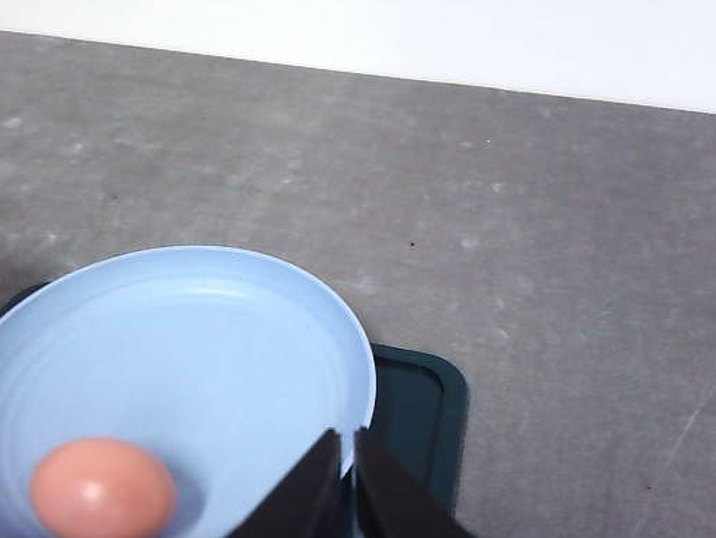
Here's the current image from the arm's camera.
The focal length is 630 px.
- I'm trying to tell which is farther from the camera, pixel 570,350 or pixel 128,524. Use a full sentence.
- Comparing how far pixel 570,350 and pixel 128,524 are from the camera, the farther is pixel 570,350.
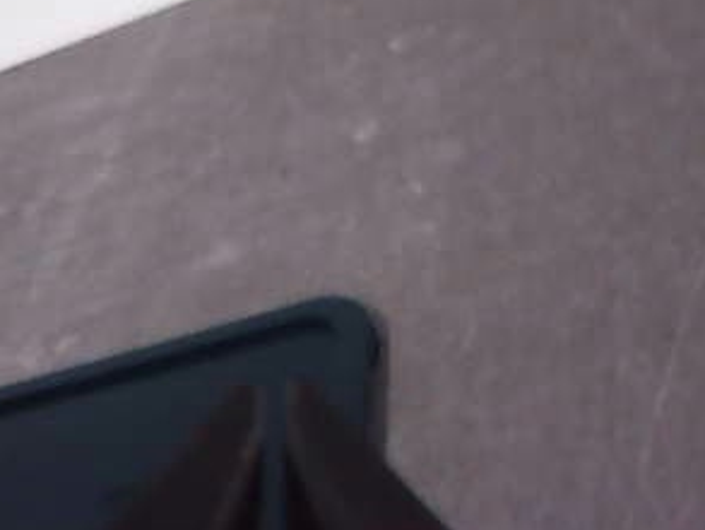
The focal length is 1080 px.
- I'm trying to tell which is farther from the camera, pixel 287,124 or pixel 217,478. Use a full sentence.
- Comparing how far pixel 287,124 and pixel 217,478 are from the camera, the farther is pixel 287,124.
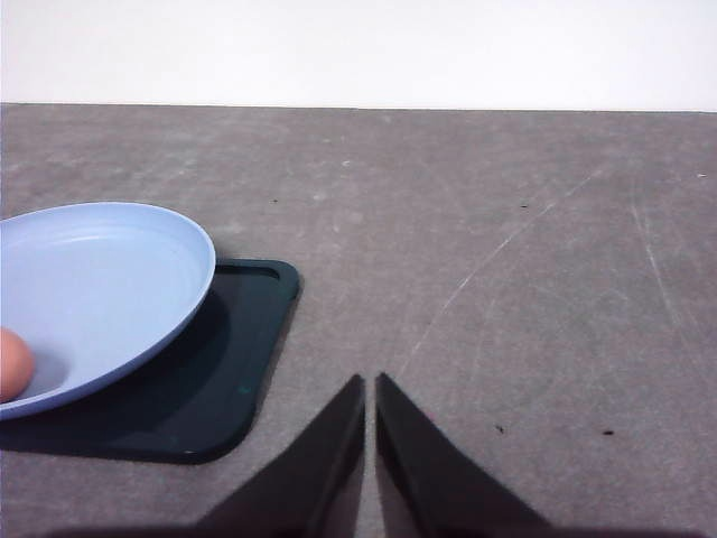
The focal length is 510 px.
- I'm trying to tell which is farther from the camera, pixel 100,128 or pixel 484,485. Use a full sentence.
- Comparing how far pixel 100,128 and pixel 484,485 are from the camera, the farther is pixel 100,128.
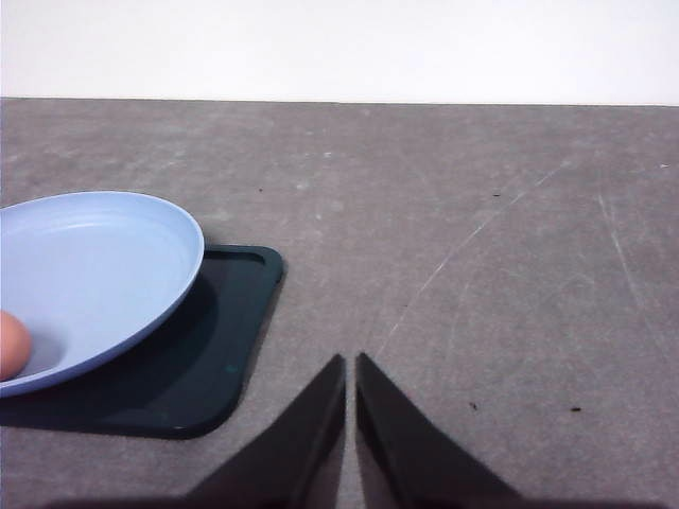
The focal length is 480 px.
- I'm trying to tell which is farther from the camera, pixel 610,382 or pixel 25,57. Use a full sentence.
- Comparing how far pixel 610,382 and pixel 25,57 are from the camera, the farther is pixel 25,57.
